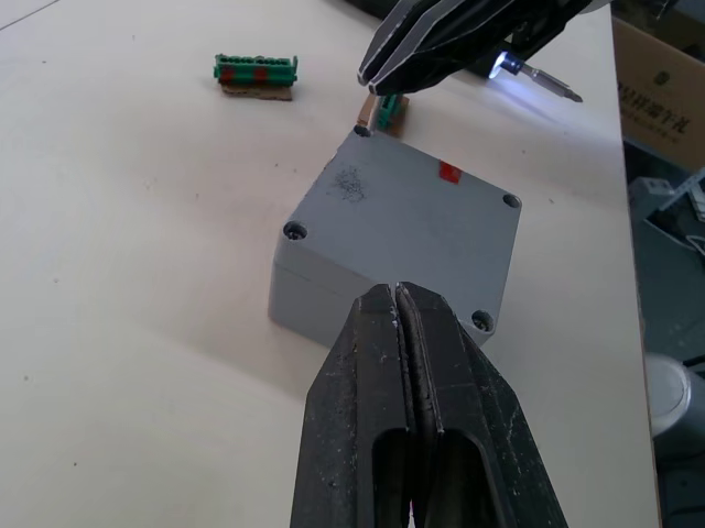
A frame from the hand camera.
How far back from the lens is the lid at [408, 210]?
~16.6 cm

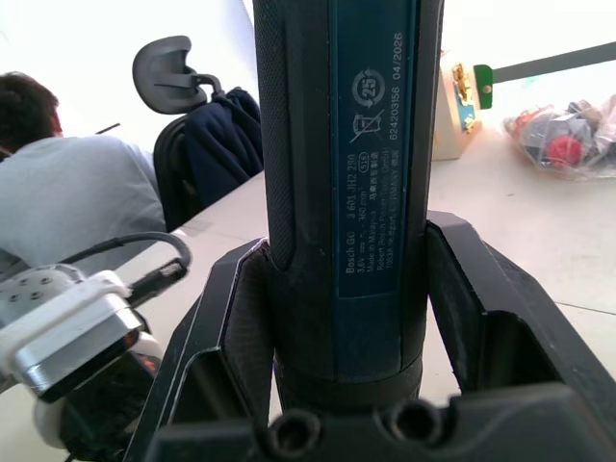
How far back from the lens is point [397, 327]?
~8.0 cm

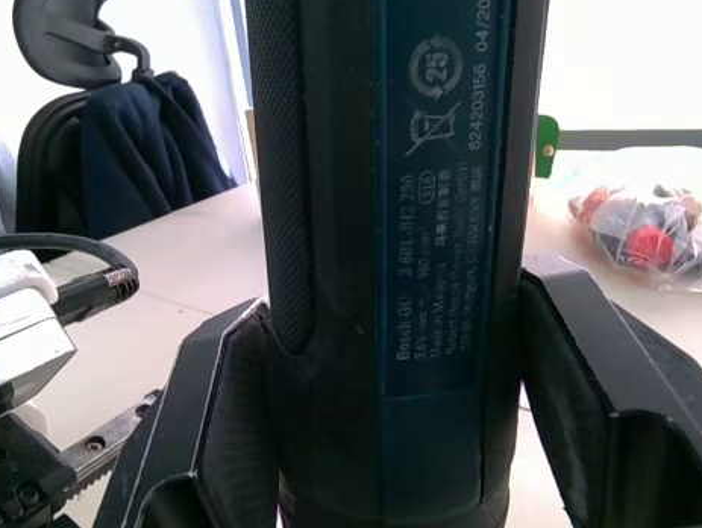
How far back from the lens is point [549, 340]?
~6.9 cm

